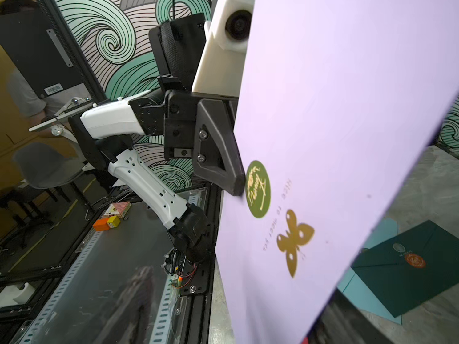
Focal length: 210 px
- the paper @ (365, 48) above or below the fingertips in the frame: Above
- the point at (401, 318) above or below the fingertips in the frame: Below
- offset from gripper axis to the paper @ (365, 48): Right 3.2 centimeters, up 8.7 centimeters
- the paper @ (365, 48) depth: 4.8 centimeters
